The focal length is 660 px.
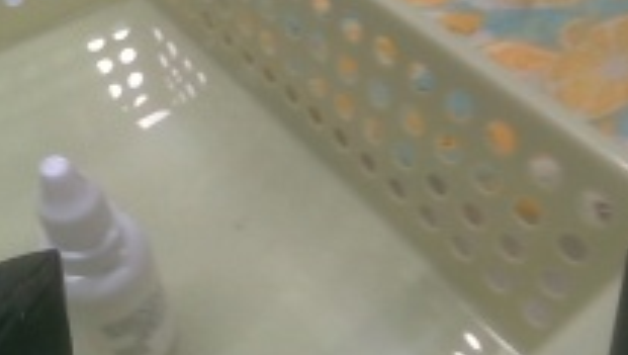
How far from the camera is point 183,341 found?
8.26 inches

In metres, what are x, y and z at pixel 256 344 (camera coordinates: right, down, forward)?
(-0.019, 0.054, 0.210)

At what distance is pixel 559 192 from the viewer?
16.8cm

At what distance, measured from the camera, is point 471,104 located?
18.2 centimetres

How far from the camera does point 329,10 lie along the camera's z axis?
21.4cm

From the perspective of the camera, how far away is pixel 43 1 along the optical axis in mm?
305

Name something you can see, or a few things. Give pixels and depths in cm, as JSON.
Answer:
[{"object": "bottle", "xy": [104, 274], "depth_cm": 16.3}]

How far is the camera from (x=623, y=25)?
0.31 metres

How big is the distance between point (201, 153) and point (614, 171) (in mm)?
158

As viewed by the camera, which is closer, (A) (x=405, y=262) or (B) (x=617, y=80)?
(A) (x=405, y=262)

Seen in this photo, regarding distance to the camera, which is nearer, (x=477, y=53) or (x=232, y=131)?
(x=477, y=53)

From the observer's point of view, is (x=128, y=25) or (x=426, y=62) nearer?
(x=426, y=62)

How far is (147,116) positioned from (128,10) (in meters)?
0.07

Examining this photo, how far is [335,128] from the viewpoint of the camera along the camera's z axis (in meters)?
0.24

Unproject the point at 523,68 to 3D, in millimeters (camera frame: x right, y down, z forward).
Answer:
(90, -46, 295)

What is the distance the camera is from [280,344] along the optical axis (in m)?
0.21

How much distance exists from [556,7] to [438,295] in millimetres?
172

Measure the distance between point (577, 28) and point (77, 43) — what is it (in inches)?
9.03
